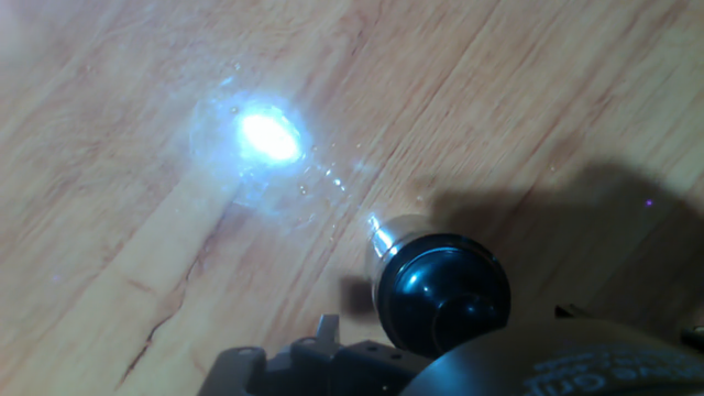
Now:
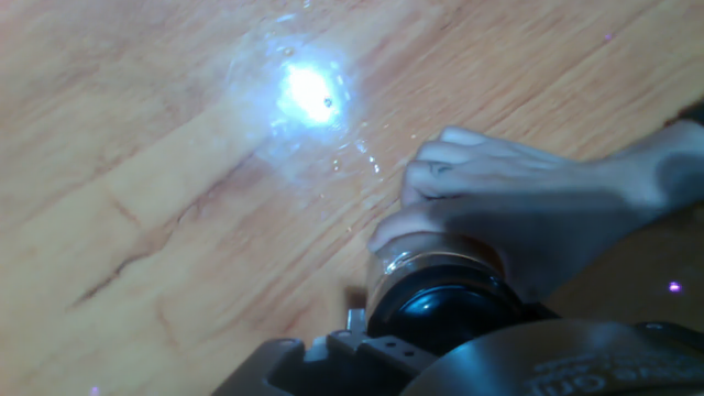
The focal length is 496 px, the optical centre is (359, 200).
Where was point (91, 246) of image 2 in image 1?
[120, 325]
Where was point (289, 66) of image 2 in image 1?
[240, 121]
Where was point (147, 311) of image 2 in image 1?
[184, 365]
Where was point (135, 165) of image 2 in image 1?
[136, 244]
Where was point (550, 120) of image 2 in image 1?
[464, 97]
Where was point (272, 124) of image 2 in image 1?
[240, 174]
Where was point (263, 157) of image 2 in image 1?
[241, 203]
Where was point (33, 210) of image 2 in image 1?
[60, 311]
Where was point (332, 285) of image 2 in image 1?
[333, 290]
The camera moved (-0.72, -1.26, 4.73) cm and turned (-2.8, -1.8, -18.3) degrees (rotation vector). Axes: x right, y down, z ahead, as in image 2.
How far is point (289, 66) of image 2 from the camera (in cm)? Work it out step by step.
Same point in image 1: (240, 121)
Lens distortion: small
With the camera's turn undone = (240, 121) rotated by (2.8, 1.8, 18.3) degrees = (290, 66)
Disparity in x = 290 - 289 = 1 px, too small to triangulate
Depth ≈ 28.8 cm
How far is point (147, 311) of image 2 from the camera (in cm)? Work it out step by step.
Same point in image 1: (184, 365)
Lens distortion: small
With the camera's turn undone = (184, 365) rotated by (2.8, 1.8, 18.3) degrees = (165, 278)
Disparity in y = 278 - 311 = -33 px
Pixels from centre = 278 - 200 = 78 px
Depth = (focal length · move down - pixels from centre · move ahead) / disparity = (496 · (-1.26) - 78 · 4.73) / (-33) = (-624.96 - 368.94) / (-33) = -993.9 / (-33) = 30.1 cm
